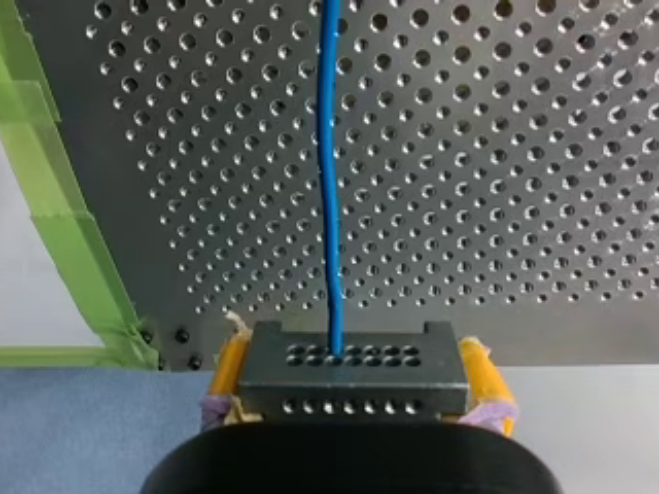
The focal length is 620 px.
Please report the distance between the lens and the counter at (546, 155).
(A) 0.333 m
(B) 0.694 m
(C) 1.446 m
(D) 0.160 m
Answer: (A)
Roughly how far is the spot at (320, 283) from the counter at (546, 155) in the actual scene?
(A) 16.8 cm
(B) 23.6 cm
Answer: (A)
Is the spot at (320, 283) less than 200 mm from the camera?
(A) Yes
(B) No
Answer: (B)
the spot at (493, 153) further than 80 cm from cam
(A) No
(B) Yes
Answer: (A)
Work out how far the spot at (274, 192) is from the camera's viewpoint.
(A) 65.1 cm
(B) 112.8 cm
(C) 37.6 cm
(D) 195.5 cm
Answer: (C)
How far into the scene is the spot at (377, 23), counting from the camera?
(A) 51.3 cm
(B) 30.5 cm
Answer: (B)
